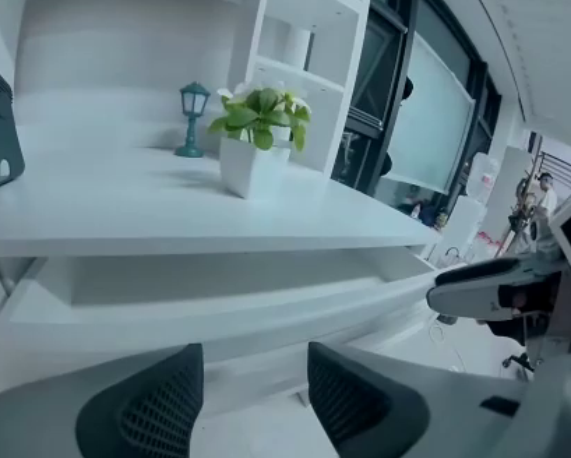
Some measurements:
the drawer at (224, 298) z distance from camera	26.9 cm
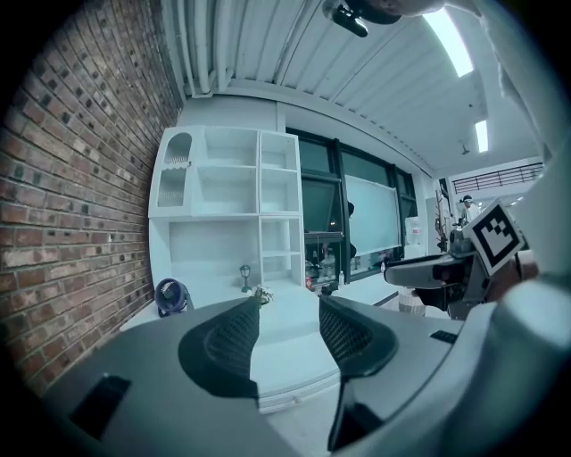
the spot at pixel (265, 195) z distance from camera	109.2 cm
